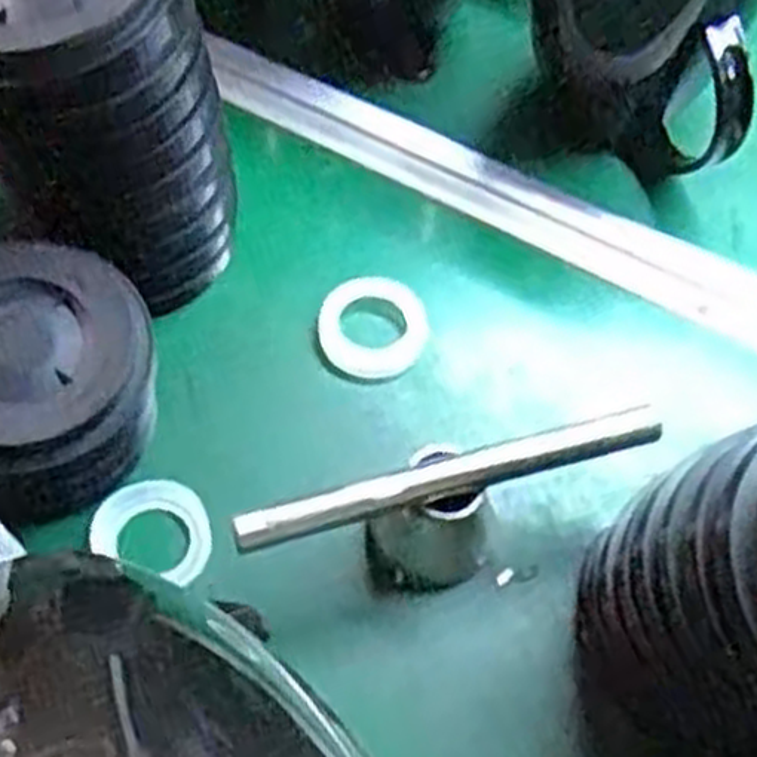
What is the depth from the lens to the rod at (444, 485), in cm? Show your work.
Edges: (234, 536), (659, 420)
True size across the line of sight: about 19.9 cm
Size in pixels = sqrt((659 - 234)^2 + (536 - 420)^2) = 441 px
Focal length: about 1140 px
Distance from the camera = focal length * true size / size in pixels = 1140 * 19.9 / 441 = 51.4 cm
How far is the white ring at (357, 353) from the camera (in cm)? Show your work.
Edges: (315, 329), (429, 329)
True size across the line of sight: about 6.2 cm
Size in pixels = 429 - 315 = 114 px
Distance from the camera = focal length * true size / size in pixels = 1140 * 6.2 / 114 = 62.0 cm
